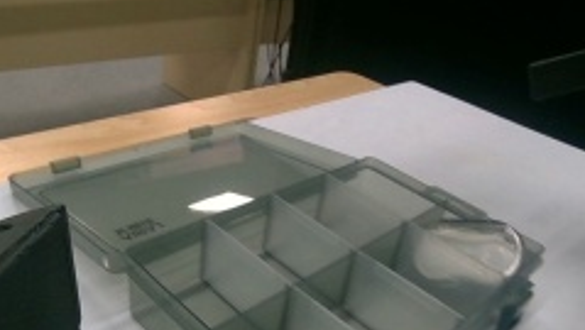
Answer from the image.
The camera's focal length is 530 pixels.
Could you work out the distance between the spot at pixel column 280, row 3 and the spot at pixel column 405, row 140 in cm? Use a full sentence.
Answer: Taking depth into account, the spot at pixel column 280, row 3 and the spot at pixel column 405, row 140 are 155.1 cm apart.
Does the camera see the spot at pixel column 292, row 328 at a greater distance than the spot at pixel column 253, row 113? True or false?
Answer: false
Could you work out the distance between the spot at pixel column 62, row 55 and the spot at pixel column 292, row 328 in cm? Use a full sentence.
Answer: The straight-line distance between the spot at pixel column 62, row 55 and the spot at pixel column 292, row 328 is 149.6 cm.
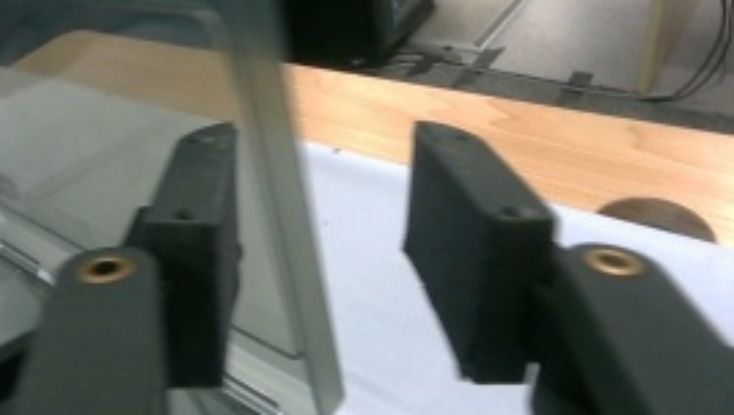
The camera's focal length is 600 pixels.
Could you work out the distance between the spot at pixel column 369, row 408 and the spot at pixel column 540, row 218 in cm? Use a full sentence.
Answer: Taking depth into account, the spot at pixel column 369, row 408 and the spot at pixel column 540, row 218 are 16.0 cm apart.
Does the camera see the spot at pixel column 454, row 4 at a greater distance than the spot at pixel column 540, row 218? True or false?
Answer: true
Could you work out the distance between the spot at pixel column 454, row 4 and the spot at pixel column 584, row 309 in cm? Use a full sentence.
Answer: The straight-line distance between the spot at pixel column 454, row 4 and the spot at pixel column 584, row 309 is 205.6 cm.
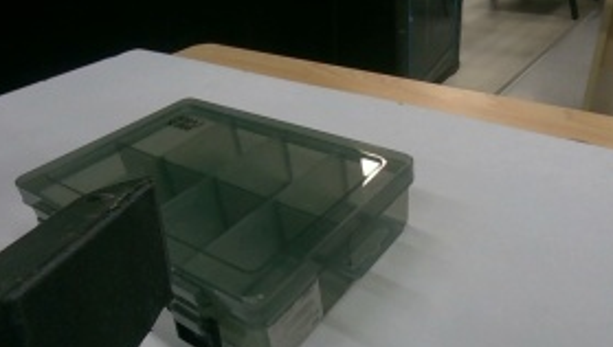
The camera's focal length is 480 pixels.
Could you work out the distance between the spot at pixel column 394, row 113 and the spot at pixel column 293, row 233 in cm? Use a full sentence.
Answer: Taking depth into account, the spot at pixel column 394, row 113 and the spot at pixel column 293, row 233 are 23.1 cm apart.
Does the camera see the spot at pixel column 293, row 233 at a greater distance than the spot at pixel column 561, row 165? True or false?
Answer: false
Could you work out the distance between the spot at pixel column 284, row 225 and the spot at pixel column 491, row 168 in cm? Use a full sentence.
Answer: The straight-line distance between the spot at pixel column 284, row 225 and the spot at pixel column 491, row 168 is 17.7 cm.
